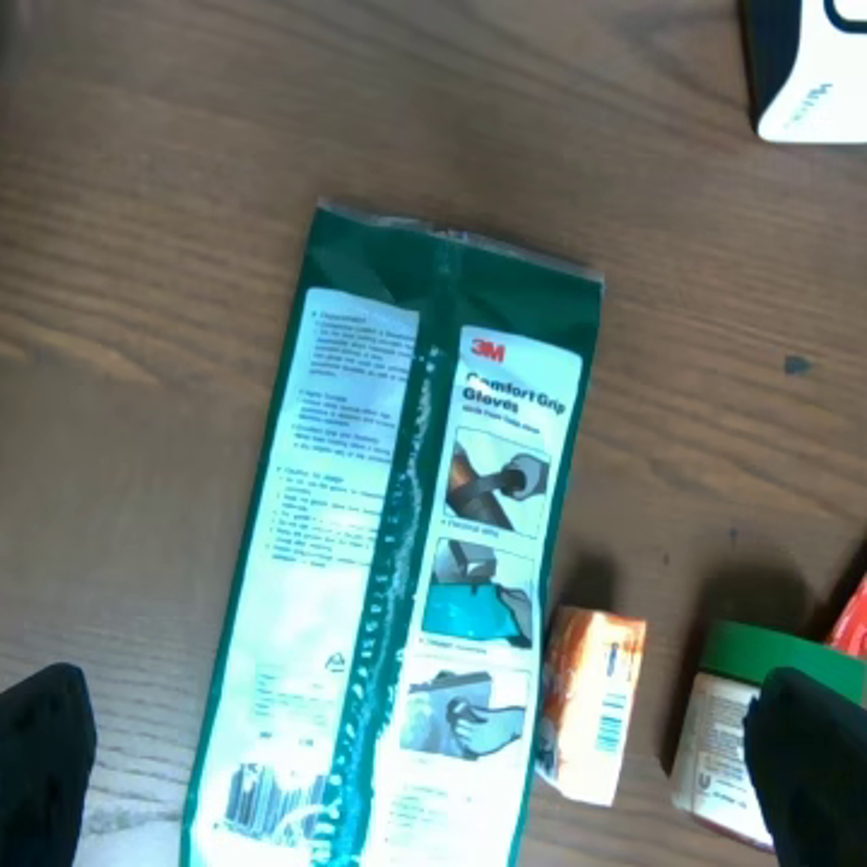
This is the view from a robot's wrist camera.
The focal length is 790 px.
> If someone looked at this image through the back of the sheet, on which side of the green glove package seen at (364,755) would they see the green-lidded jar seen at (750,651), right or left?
Left.
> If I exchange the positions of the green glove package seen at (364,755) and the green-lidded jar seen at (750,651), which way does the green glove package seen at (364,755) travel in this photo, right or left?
Right.
